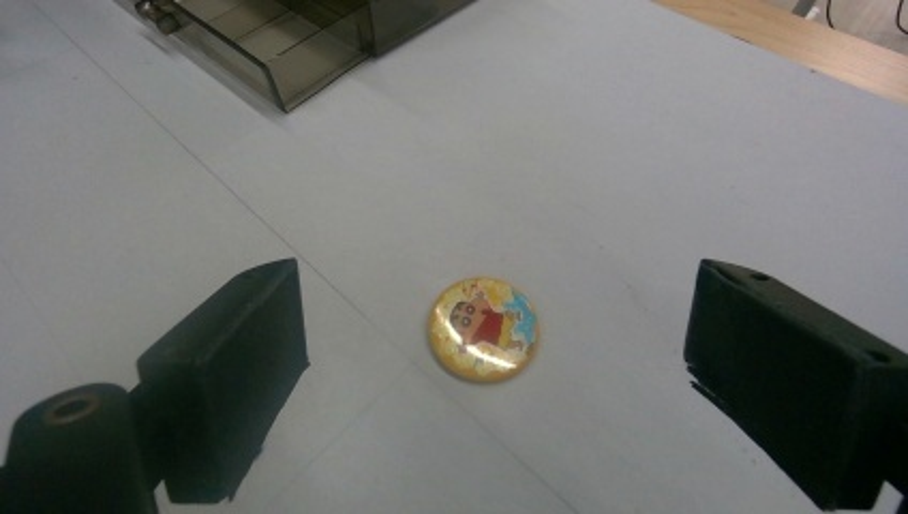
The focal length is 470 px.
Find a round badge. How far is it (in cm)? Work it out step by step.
Location: (482, 326)
Opposite edges: (429, 329), (538, 329)
Apparent size = 538 - 429 = 109 px
Physical size ≈ 4.3 cm
Depth = focal length × physical size / apparent size = 470 × 4.3 / 109 = 18.5 cm
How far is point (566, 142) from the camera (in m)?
0.247
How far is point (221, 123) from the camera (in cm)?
25.4
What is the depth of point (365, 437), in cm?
16.8
